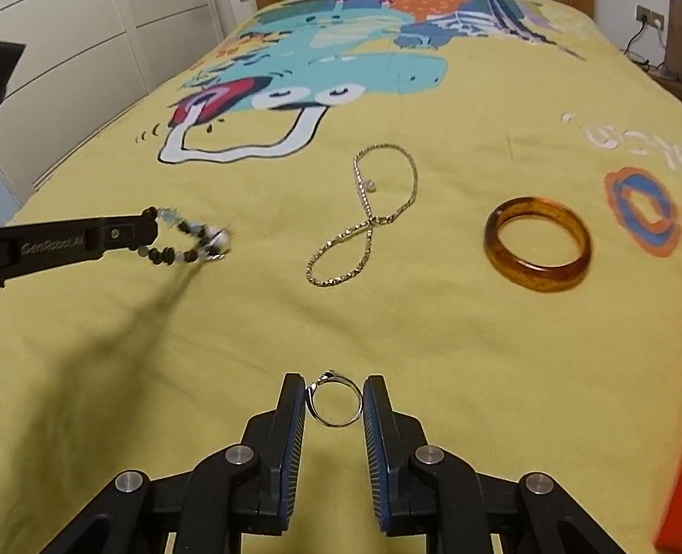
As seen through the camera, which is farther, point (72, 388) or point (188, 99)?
point (188, 99)

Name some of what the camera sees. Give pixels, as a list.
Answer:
- small silver ring (335, 404)
- amber bangle (536, 243)
- silver chain necklace (364, 219)
- bracelet (189, 243)

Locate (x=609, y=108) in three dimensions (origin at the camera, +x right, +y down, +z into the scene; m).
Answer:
(0.391, -0.250, 0.378)

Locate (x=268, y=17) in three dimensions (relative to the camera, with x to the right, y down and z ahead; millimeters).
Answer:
(-271, -994, 1113)

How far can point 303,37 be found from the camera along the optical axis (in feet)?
2.724

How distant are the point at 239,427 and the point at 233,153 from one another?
29.6cm

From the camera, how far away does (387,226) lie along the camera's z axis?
24.6cm

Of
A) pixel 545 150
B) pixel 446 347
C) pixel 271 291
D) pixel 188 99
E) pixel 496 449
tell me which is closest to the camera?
pixel 496 449

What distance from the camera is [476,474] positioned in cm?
6.9

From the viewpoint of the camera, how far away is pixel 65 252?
11.2 centimetres

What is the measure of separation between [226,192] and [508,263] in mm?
242

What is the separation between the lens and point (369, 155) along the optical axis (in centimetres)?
31.2

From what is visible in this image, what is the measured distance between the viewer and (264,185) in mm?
308

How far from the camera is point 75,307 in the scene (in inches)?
9.93

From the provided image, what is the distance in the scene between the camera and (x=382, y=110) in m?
0.377

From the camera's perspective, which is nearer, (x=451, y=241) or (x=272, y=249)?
(x=451, y=241)

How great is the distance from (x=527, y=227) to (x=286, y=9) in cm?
138.5
